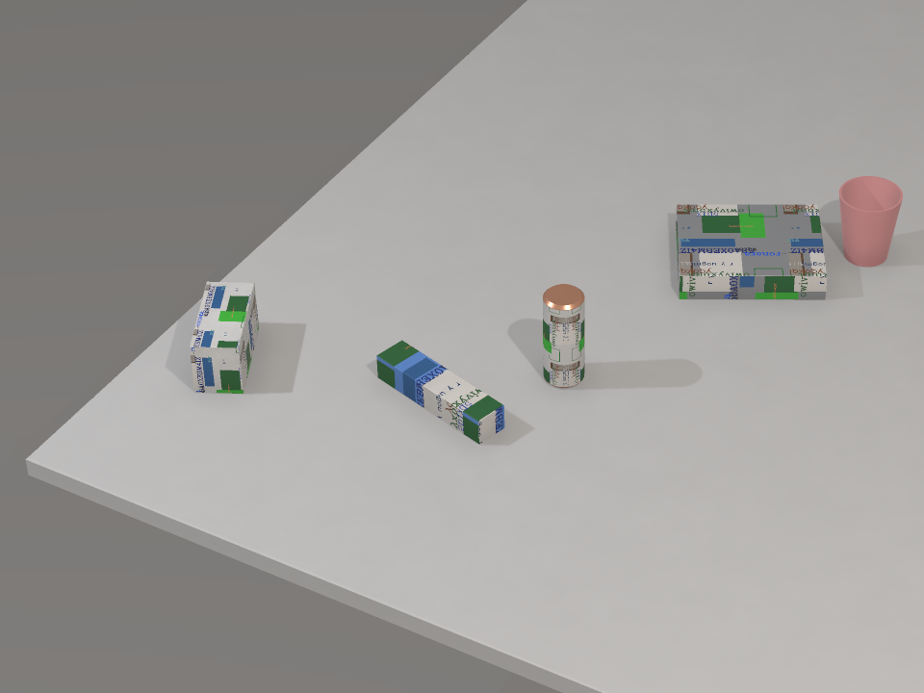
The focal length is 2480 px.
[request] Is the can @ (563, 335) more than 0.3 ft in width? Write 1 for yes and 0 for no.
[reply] 0
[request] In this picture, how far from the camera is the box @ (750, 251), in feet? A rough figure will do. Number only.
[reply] 11
